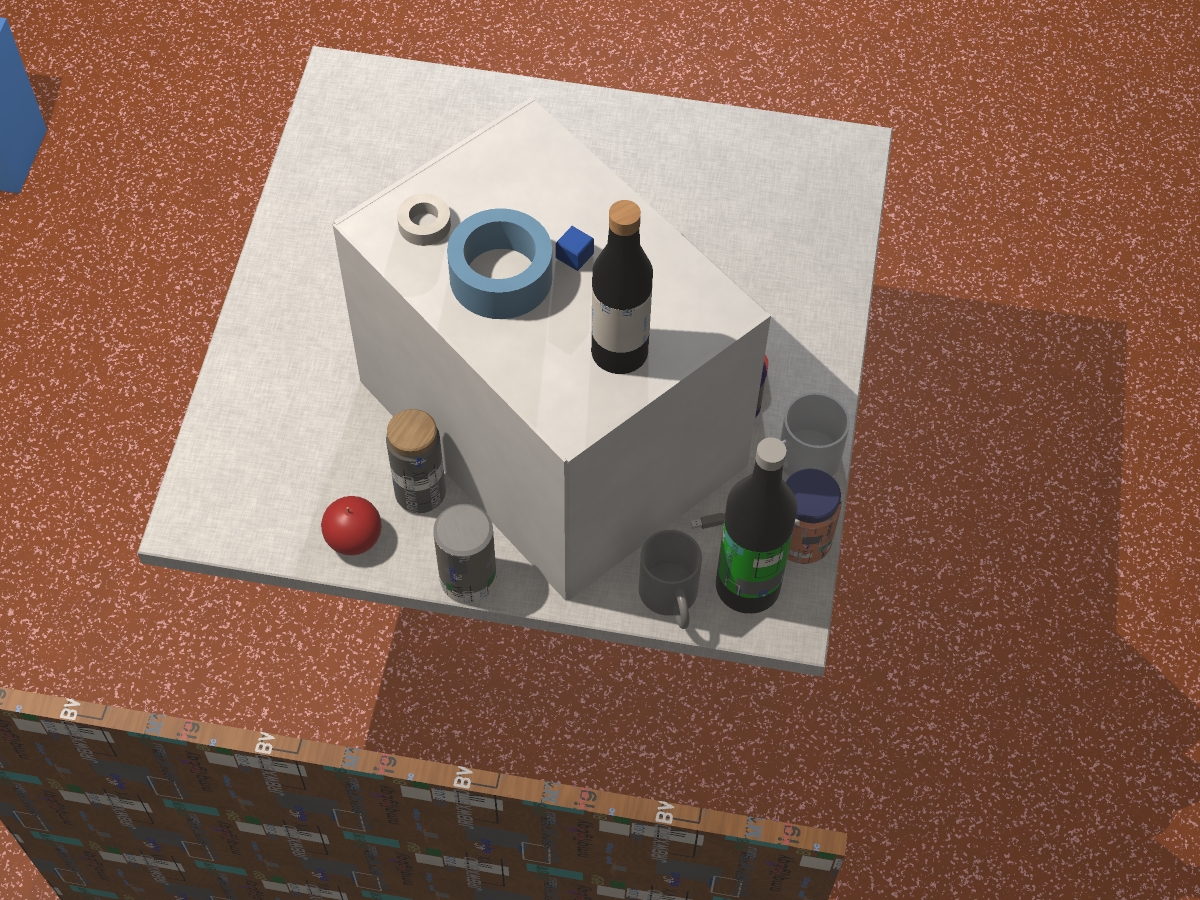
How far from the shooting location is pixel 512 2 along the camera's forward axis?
3592 millimetres

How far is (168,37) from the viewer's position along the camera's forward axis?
353.5 centimetres

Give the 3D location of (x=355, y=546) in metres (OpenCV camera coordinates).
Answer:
(-0.280, 0.111, 2.145)

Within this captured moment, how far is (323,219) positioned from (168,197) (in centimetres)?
99.6

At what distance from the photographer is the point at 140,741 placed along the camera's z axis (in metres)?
1.641

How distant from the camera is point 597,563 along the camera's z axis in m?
2.139

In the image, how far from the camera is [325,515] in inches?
84.77

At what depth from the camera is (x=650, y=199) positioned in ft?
8.085

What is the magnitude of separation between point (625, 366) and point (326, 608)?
1.133m

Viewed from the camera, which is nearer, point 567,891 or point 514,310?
point 567,891

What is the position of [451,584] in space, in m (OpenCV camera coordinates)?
(-0.168, 0.152, 2.121)

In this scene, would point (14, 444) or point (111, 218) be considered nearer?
point (14, 444)

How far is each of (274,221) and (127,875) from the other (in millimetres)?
872

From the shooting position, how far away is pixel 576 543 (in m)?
2.055

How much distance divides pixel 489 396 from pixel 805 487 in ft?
1.287

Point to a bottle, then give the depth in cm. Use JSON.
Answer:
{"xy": [621, 294], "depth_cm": 182.8}

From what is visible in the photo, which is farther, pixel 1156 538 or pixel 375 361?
pixel 1156 538

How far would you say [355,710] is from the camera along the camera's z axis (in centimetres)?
283.2
